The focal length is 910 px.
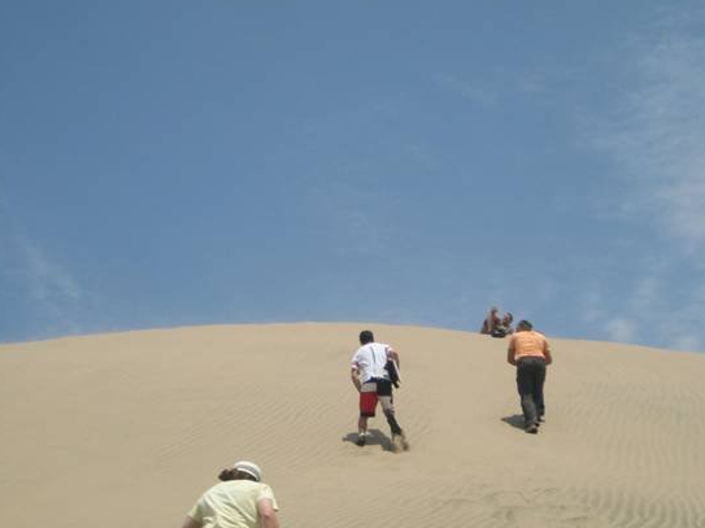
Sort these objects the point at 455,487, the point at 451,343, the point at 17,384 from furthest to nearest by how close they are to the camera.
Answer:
the point at 451,343 > the point at 17,384 > the point at 455,487

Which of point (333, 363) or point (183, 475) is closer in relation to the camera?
point (183, 475)

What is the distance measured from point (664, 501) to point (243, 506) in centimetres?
602

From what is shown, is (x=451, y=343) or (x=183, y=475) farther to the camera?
(x=451, y=343)

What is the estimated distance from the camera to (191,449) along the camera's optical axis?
38.0ft

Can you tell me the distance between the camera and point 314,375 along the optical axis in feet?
51.1

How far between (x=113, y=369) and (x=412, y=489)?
7790mm

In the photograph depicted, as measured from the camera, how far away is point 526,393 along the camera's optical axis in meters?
12.4

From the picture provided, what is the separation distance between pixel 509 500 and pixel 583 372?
8508 millimetres

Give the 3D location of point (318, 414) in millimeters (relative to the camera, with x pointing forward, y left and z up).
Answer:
(13150, 488, -2179)

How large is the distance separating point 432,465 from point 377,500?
5.16ft

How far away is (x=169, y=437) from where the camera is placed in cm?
1201

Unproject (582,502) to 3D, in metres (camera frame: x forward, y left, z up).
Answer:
(9.04, -2.29, -2.38)

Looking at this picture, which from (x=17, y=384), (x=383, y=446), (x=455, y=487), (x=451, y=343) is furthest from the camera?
(x=451, y=343)

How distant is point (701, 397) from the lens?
51.5 feet

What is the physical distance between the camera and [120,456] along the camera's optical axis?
11.3 metres

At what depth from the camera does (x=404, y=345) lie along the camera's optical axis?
18645 mm

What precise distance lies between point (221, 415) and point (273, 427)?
34.9 inches

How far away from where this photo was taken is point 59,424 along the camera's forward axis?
1260 cm

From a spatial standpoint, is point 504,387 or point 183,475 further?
point 504,387

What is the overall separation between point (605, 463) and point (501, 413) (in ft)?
7.30

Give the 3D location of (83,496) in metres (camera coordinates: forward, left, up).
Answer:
(9.92, 2.92, -2.53)

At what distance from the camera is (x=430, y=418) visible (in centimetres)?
1288
